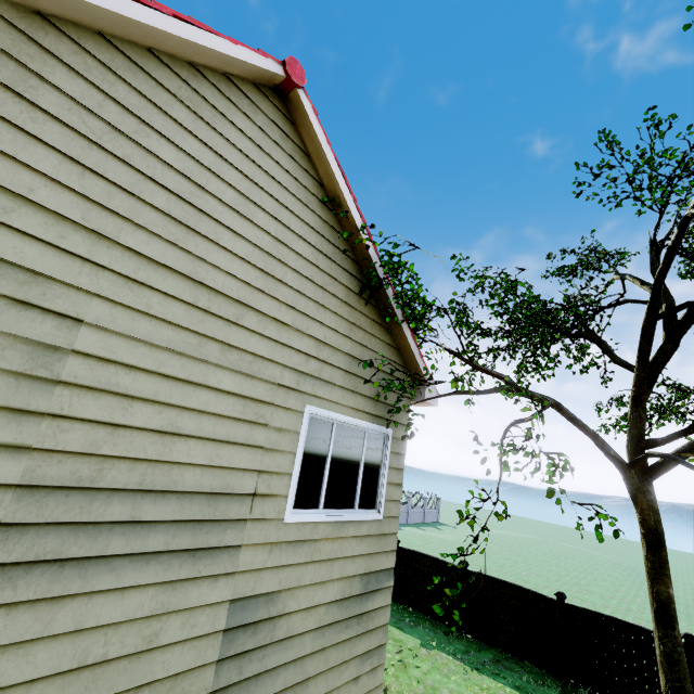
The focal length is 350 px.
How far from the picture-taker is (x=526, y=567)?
22.3 meters

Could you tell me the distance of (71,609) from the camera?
2.60m

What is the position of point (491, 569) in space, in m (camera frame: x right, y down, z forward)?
(8.46, 13.02, 20.28)

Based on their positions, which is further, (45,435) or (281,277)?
(281,277)

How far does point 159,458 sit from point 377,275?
3533 millimetres

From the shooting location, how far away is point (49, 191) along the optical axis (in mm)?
2723

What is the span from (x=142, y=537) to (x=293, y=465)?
1.69 m

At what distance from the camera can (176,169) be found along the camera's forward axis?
138 inches

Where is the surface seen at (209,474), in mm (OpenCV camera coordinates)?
(-1376, 1278, 3480)

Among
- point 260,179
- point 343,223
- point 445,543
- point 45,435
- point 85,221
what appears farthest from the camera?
point 445,543

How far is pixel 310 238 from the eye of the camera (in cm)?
482

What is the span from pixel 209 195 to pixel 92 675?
4316mm

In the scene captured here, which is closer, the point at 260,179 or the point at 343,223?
the point at 260,179

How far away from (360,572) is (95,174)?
562 cm

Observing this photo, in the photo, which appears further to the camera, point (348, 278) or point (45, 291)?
point (348, 278)

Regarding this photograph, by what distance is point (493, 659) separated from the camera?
10.0 m

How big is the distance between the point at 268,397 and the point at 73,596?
7.41 ft

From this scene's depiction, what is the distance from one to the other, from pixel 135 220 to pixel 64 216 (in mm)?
514

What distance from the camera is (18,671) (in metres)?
2.37

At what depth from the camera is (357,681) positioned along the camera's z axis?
15.6ft

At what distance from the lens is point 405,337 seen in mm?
5996

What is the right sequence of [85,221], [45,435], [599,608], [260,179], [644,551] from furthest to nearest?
[599,608]
[644,551]
[260,179]
[85,221]
[45,435]

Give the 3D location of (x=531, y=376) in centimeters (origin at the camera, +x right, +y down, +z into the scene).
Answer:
(475, 77, 892)
